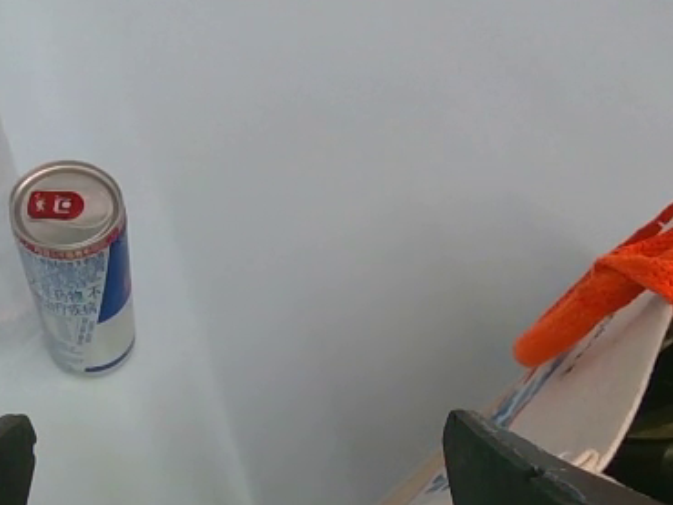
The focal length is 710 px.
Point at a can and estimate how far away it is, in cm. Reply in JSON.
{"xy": [66, 201], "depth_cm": 32.4}
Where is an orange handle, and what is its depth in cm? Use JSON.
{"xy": [662, 259], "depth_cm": 17.4}
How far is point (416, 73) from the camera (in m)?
0.58
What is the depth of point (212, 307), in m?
0.46
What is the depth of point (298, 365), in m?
0.45
